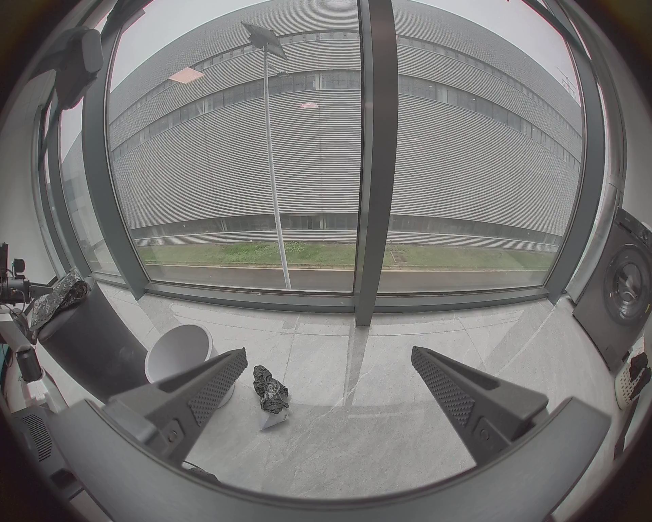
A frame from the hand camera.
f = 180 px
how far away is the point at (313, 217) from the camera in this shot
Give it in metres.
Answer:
Depth: 0.669 m.
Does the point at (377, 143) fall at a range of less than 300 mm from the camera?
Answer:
No.
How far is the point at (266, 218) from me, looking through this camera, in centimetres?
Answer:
Maybe 68.1 cm.
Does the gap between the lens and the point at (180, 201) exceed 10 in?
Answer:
Yes.
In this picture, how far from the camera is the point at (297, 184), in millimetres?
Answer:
The depth is 606 mm.
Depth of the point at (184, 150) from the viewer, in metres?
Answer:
I'd say 0.528 m.
